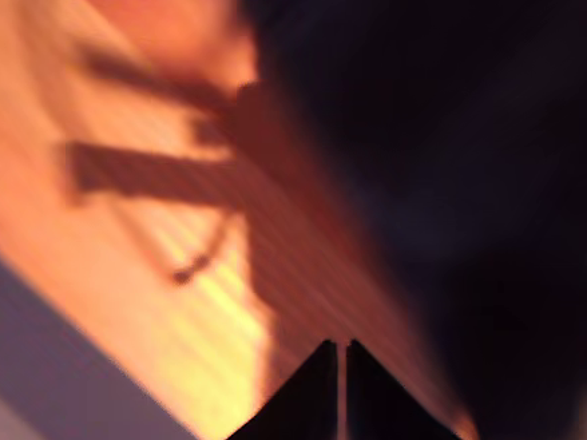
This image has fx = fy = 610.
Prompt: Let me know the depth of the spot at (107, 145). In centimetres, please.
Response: 17 centimetres

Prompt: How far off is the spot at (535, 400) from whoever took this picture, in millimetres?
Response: 158 millimetres

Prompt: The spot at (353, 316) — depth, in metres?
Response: 0.17 metres

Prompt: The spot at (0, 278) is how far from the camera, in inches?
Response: 8 inches

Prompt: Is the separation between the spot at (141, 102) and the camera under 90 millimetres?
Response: no

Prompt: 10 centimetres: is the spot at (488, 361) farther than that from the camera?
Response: yes

